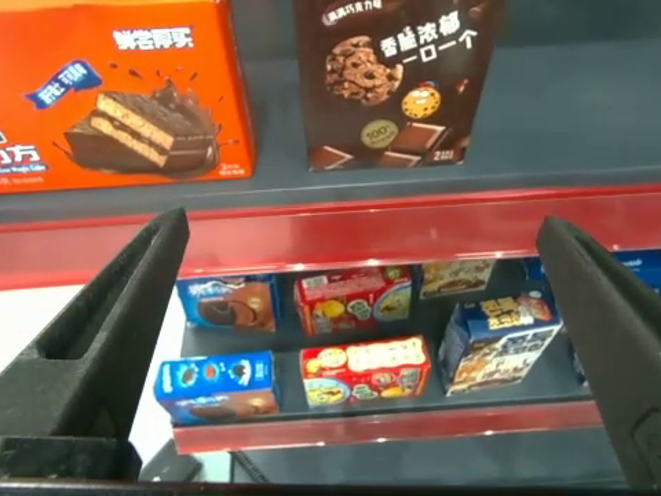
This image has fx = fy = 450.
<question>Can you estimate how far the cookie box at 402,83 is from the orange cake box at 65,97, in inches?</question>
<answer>About 6.4 inches.</answer>
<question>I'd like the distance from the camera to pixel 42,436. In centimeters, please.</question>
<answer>I'd estimate 6.5 centimeters.</answer>
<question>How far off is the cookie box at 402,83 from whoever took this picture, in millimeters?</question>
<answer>Estimated at 216 millimeters.</answer>
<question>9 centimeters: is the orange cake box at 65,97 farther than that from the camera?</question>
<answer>yes</answer>
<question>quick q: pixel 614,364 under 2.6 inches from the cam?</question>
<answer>no</answer>
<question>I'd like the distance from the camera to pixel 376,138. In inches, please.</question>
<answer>It's 9.5 inches away.</answer>
